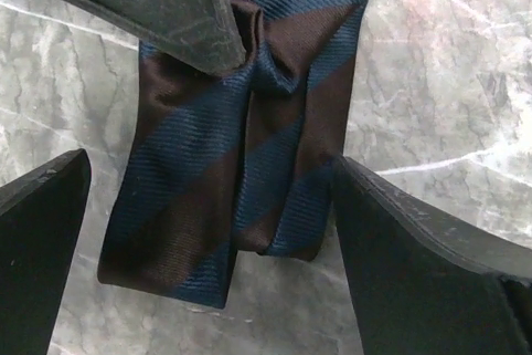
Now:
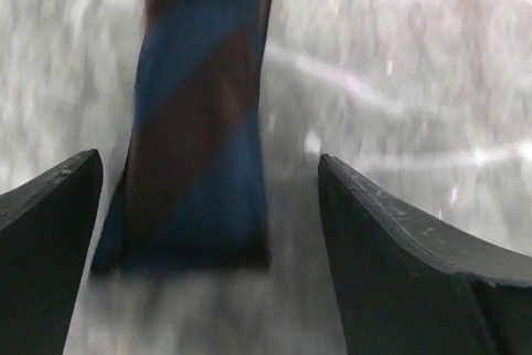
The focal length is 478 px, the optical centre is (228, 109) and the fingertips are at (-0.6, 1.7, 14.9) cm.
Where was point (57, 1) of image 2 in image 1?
[26, 32]
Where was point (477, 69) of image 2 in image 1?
[423, 81]
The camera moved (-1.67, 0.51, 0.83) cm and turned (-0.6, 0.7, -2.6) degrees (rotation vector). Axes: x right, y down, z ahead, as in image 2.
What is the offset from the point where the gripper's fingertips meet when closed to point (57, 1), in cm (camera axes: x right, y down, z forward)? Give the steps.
In image 1: (26, 32)
Lens distortion: small
Corrected for the turn = (26, 32) rotated by (0.6, -0.7, 2.6) degrees = (23, 17)
Parallax in x = 23 - 57 = -34 px
Pixels from centre = 23 - 228 = -205 px
Depth = (focal length * move right - pixels from centre * move ahead) / parallax = (478 * (-1.67) - (-205) * 0.83) / (-34) = (-798.26 - (-170.15)) / (-34) = -628.11 / (-34) = 18.5 cm
Right of the camera = (x - centre x) * depth / focal length = (57 - 228) * 18.5 / 478 = -6.6 cm
Down from the camera = (y - centre y) * depth / focal length = (1 - 109) * 18.5 / 478 = -4.2 cm
Offset = (right, down, depth) - fingertips = (-6.6, -4.2, 18.5) - (-0.6, 1.7, 14.9) = (-6.0, -5.9, 3.6) cm
Would closing now pinch that exact spot? no
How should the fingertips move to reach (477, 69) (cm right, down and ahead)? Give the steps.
In image 1: (423, 81)
Lens distortion: small
Corrected for the turn = (423, 81) rotated by (0.6, -0.7, 2.6) degrees = (418, 85)
Parallax in x = 418 - 477 = -59 px
Pixels from centre = 418 - 228 = 190 px
Depth = (focal length * move right - pixels from centre * move ahead) / parallax = (478 * (-1.67) - 190 * 0.83) / (-59) = (-798.26 - 157.7) / (-59) = -955.96 / (-59) = 16.2 cm
Right of the camera = (x - centre x) * depth / focal length = (477 - 228) * 16.2 / 478 = 8.4 cm
Down from the camera = (y - centre y) * depth / focal length = (69 - 109) * 16.2 / 478 = -1.4 cm
Offset = (right, down, depth) - fingertips = (8.4, -1.4, 16.2) - (-0.6, 1.7, 14.9) = (9.0, -3.1, 1.3) cm
Would closing now pinch that exact spot? no
